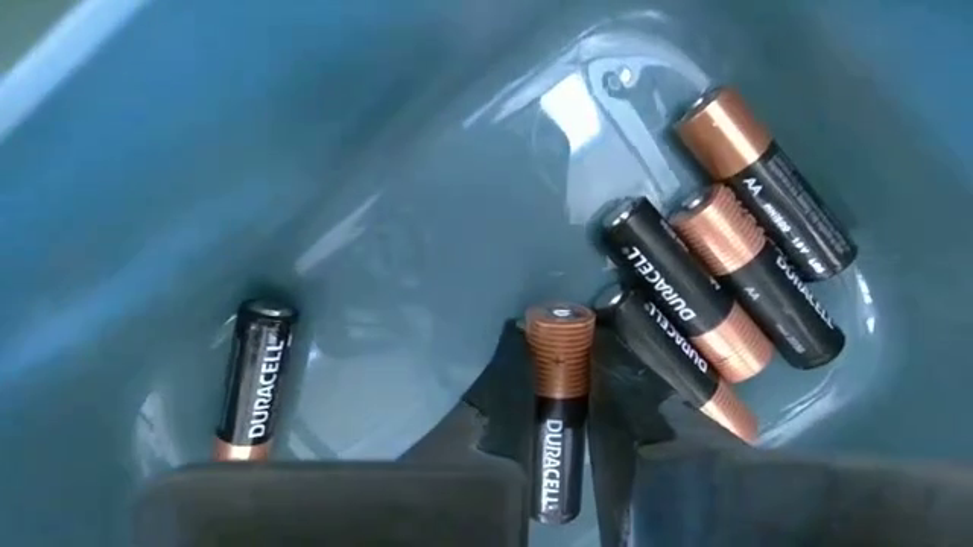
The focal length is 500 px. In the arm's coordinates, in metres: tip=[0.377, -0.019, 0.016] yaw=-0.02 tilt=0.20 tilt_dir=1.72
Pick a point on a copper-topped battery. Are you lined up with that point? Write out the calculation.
Copper-topped battery: at (558, 321)
Going straight down, the gripper lands at: (538, 347)
Offset right in the image ≈ 0.003 m
Offset up in the image ≈ 0.013 m
Image right, in the arm's axes = (cos(yaw), sin(yaw)) = (cos(-0.02), sin(-0.02)) = (1.000, -0.020)
Image up, in the arm's axes = (-sin(yaw), cos(yaw)) = (0.020, 1.000)
Move = offset right × image right + offset up × image up = 0.003 × (1.000, -0.020) + 0.013 × (0.020, 1.000) = (0.003, 0.013) m
New position = tip + move = (0.377, -0.019) + (0.003, 0.013) = (0.380, -0.006) m
Length of the move = √(0.003² + 0.013²) = 0.013 m
Lined up (within 0.02 m)? 0.013 < 0.02, so yes
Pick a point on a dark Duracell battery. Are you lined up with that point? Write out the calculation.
Dark Duracell battery: at (727, 139)
Going straight down, the gripper lands at: (538, 347)
Offset right in the image ≈ 0.037 m
Offset up in the image ≈ 0.048 m
Image right, in the arm's axes = (cos(yaw), sin(yaw)) = (cos(-0.02), sin(-0.02)) = (1.000, -0.020)
Image up, in the arm's axes = (-sin(yaw), cos(yaw)) = (0.020, 1.000)
Move = offset right × image right + offset up × image up = 0.037 × (1.000, -0.020) + 0.048 × (0.020, 1.000) = (0.038, 0.047) m
New position = tip + move = (0.377, -0.019) + (0.038, 0.047) = (0.415, 0.028) m
Length of the move = √(0.038² + 0.047²) = 0.060 m
Lined up (within 0.02 m)? 0.060 ≥ 0.02, so no
